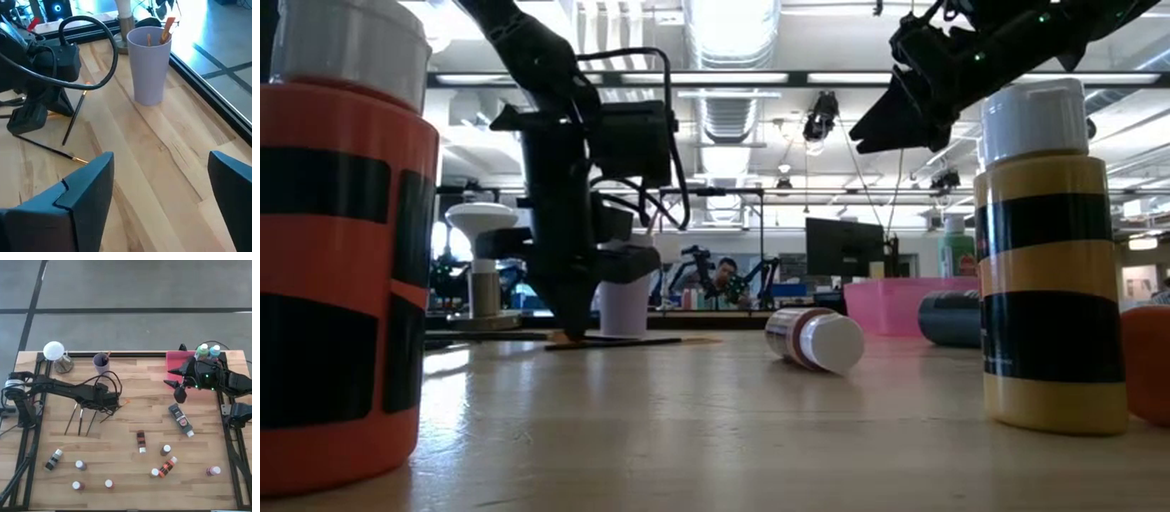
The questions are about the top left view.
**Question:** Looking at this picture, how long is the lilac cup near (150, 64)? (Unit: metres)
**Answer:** 0.143

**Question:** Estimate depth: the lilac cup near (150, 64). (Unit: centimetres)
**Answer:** 37.9

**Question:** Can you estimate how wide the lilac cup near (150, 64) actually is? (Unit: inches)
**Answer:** 2.6

